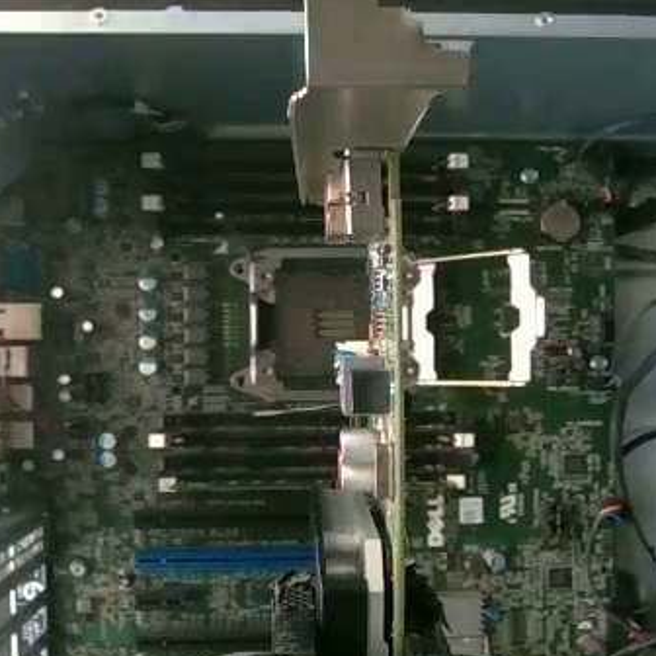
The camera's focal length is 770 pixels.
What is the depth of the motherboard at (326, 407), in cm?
38.1
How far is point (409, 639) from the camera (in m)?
0.131
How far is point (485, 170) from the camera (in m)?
0.386
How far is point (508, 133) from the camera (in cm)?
37.7
